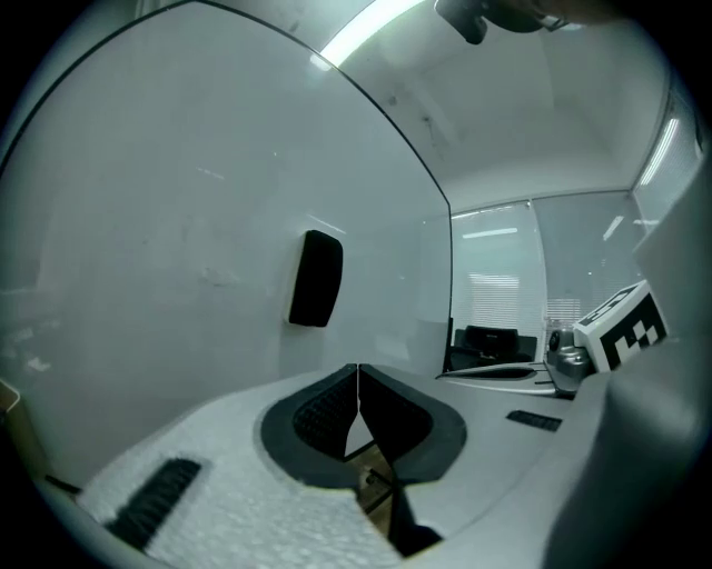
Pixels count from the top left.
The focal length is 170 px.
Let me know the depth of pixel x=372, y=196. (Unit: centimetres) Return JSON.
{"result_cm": 29.7}
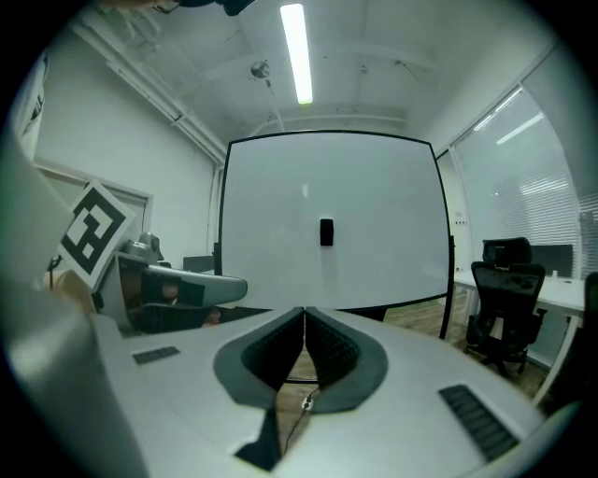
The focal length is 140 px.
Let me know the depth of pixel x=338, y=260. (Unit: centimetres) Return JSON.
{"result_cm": 55.4}
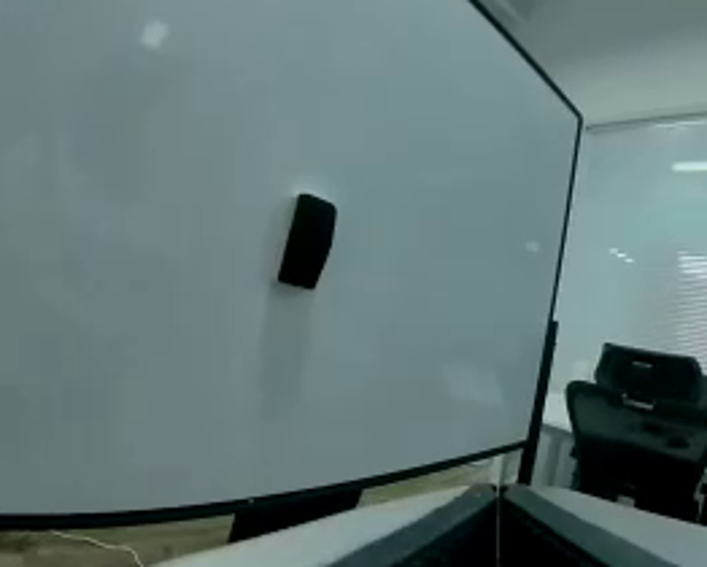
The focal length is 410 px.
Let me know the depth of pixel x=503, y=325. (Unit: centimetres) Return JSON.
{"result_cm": 75.8}
